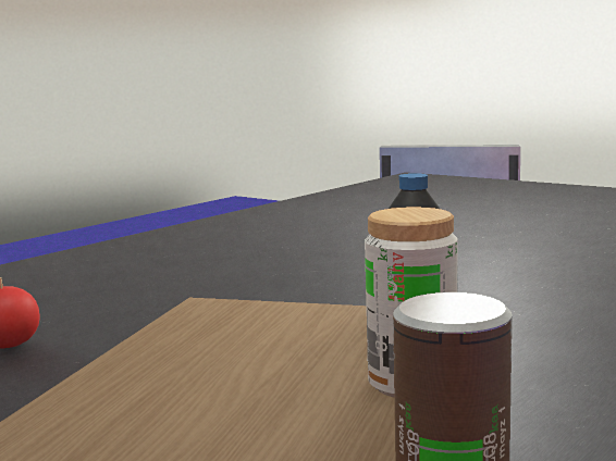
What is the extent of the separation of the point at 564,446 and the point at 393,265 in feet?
0.582

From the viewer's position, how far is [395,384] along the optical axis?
20.97 inches

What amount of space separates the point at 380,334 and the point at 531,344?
0.193 meters

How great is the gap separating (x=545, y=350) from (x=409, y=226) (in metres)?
0.219

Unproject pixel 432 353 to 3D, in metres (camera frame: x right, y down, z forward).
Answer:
(0.074, 0.073, 0.498)

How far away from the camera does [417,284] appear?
63.5cm

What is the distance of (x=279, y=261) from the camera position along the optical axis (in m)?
1.129

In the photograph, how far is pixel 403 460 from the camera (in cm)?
53.1

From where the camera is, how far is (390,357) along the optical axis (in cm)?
65.3

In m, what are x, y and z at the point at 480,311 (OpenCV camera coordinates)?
(0.106, 0.050, 0.515)

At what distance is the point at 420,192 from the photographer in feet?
2.859

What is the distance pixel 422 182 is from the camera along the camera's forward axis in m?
0.870

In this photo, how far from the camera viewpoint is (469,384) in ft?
1.634

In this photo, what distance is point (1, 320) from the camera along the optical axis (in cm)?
79.9

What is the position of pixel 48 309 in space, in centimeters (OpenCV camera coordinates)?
(-28.8, 8.8, 95.2)
